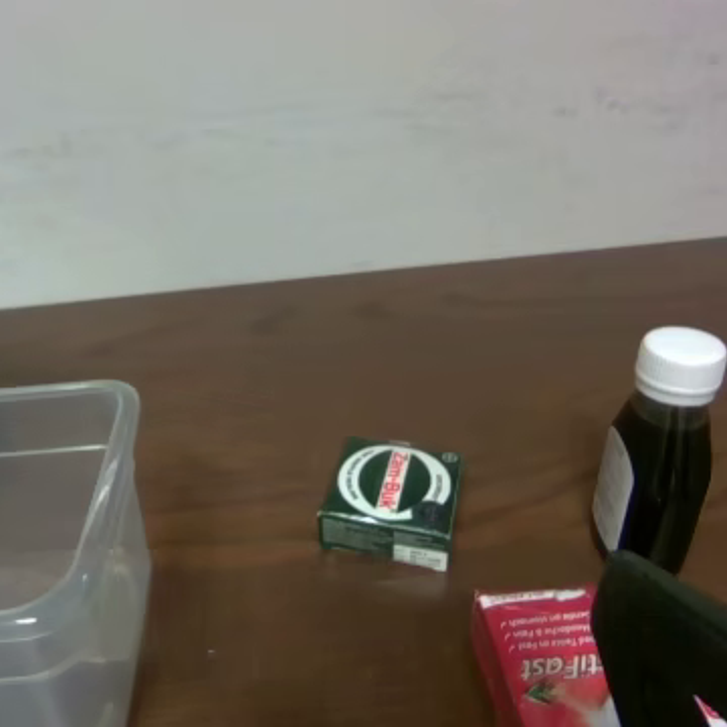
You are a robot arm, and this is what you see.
Prompt: Would the small green box at column 392, row 491 be too far away for the gripper fingertips to reach if they can move at most 100 millimeters in a straight line? Answer in JSON.
Response: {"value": true}

Prompt: Please determine whether the white cap at column 681, row 366 exceeds 100 millimeters in straight-line distance from the gripper's fingertips. Answer in JSON.
Response: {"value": true}

